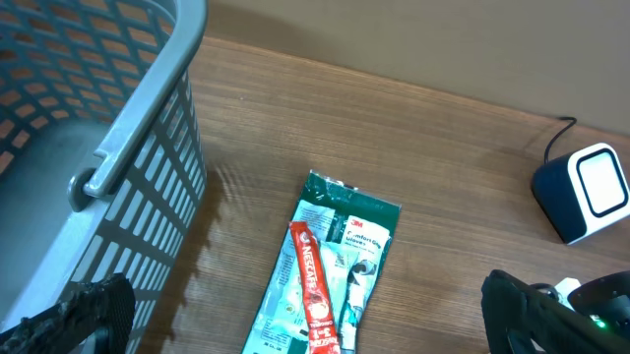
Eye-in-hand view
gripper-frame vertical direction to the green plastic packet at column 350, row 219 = down
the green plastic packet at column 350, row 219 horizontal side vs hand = right
